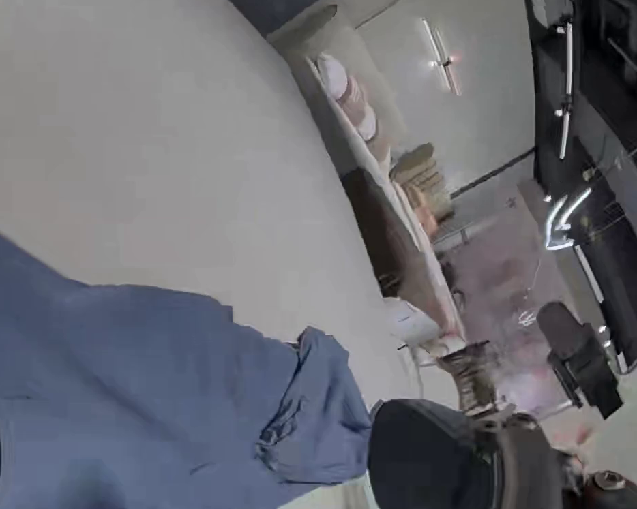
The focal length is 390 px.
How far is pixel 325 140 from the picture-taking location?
239.8 centimetres

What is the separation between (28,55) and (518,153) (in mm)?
6514

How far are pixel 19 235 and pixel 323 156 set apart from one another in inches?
38.80

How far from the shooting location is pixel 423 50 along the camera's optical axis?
3.435 metres

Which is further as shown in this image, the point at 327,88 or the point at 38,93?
the point at 327,88

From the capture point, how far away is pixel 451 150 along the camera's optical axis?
4.984 meters

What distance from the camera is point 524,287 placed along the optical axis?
7.119 metres

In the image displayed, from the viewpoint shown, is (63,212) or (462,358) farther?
(462,358)

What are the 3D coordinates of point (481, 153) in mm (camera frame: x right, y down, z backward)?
(2398, -1346, -5269)

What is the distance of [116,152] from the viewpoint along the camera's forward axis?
272 millimetres

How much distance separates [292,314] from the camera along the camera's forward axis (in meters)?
0.456

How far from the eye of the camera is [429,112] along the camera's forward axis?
4212 mm

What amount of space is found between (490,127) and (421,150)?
3.632 feet

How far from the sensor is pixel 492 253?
733.8 cm

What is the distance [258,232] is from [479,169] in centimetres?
586.2

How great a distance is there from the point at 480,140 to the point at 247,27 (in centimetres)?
465.2

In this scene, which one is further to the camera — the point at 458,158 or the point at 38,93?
the point at 458,158

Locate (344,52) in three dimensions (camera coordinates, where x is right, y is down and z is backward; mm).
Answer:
(298, -1635, -2965)

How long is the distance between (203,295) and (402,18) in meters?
3.575

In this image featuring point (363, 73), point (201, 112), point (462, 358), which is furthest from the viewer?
point (462, 358)

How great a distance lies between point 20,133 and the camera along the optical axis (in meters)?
0.185

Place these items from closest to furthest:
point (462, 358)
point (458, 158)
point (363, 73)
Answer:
point (363, 73), point (458, 158), point (462, 358)

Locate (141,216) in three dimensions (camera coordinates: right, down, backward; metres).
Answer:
(-0.132, -0.029, -0.270)
